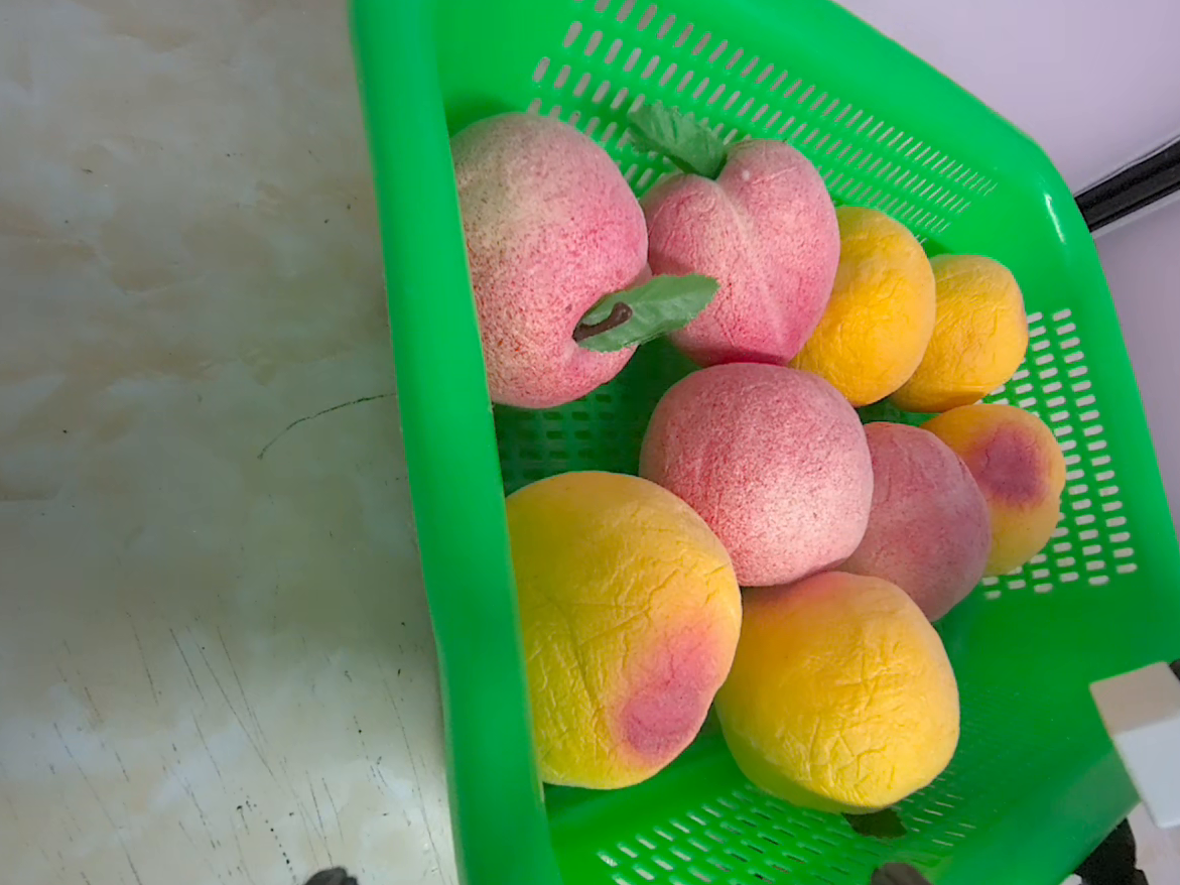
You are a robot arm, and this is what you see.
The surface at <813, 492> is seven centimetres above the floor.
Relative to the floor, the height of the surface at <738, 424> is six centimetres.
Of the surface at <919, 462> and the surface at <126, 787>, the surface at <126, 787> is lower.
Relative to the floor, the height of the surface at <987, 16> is four centimetres.
